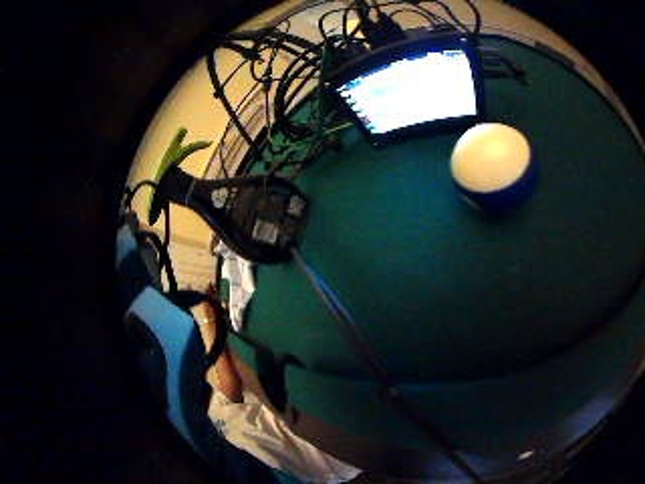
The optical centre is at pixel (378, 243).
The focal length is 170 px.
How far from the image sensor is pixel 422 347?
0.109 meters

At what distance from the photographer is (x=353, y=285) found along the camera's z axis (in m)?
0.156

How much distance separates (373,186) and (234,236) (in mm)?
175

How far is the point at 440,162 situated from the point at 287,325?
28.4cm

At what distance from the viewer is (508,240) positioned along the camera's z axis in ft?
0.303

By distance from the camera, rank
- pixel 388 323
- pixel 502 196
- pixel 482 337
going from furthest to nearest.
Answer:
pixel 388 323 → pixel 482 337 → pixel 502 196

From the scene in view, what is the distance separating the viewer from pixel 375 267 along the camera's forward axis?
148mm

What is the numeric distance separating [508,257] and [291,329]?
10.41 inches

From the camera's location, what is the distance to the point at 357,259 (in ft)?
0.525

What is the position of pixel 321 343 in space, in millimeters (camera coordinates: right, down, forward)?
(-66, 116, 162)

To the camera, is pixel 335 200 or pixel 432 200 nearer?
pixel 432 200

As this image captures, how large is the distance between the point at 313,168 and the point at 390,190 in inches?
6.67

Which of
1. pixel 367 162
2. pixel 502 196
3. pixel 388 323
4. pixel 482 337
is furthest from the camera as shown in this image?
pixel 367 162

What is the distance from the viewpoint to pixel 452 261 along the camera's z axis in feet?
0.375

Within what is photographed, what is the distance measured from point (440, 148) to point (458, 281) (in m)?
0.124

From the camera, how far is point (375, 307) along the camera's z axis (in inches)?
5.45

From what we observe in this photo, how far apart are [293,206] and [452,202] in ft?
0.630

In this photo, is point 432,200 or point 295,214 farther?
point 295,214

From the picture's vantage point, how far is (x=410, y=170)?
15.1 centimetres

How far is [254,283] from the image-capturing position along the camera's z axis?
281 millimetres

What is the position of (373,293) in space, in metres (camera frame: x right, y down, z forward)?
(-0.004, 0.044, 0.143)

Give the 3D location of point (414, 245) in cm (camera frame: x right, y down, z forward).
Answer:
(2.9, 0.1, 13.3)

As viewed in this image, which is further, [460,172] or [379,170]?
[379,170]
